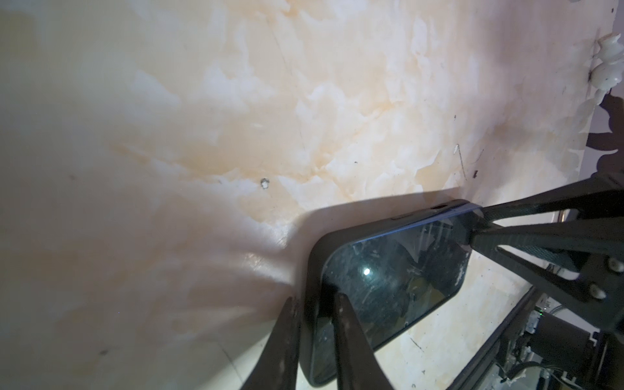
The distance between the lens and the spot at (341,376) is 0.074 metres.
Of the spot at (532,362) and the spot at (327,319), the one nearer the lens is the spot at (327,319).
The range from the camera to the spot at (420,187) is 0.138 metres.
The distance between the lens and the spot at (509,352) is 0.308 metres.
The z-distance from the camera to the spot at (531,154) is 0.247 metres.
